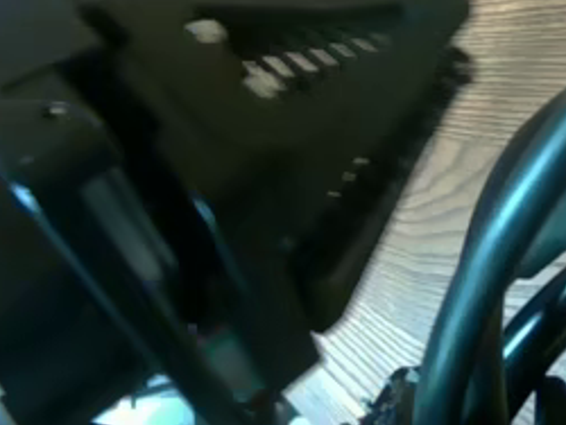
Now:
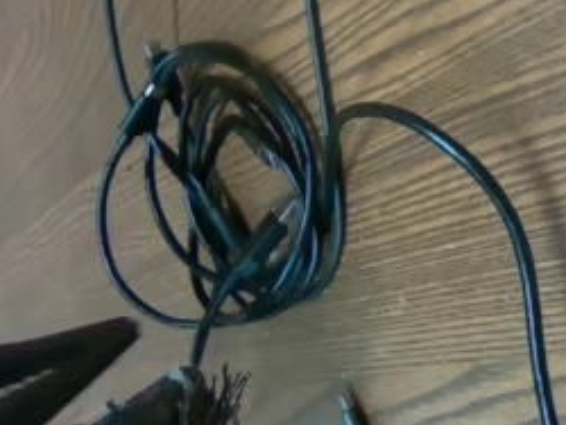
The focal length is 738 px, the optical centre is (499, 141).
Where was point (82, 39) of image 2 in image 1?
out of view
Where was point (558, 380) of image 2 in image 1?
out of view
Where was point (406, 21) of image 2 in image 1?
out of view
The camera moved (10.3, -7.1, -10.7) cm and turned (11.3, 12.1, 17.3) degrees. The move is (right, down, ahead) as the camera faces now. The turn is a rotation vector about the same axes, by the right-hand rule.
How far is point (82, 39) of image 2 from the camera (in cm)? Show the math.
Same point in image 1: out of view, so can't triangulate
Depth by eye ~ 46.4 cm
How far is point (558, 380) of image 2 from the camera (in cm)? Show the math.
Same point in image 1: out of view, so can't triangulate
Depth by eye ~ 25.2 cm
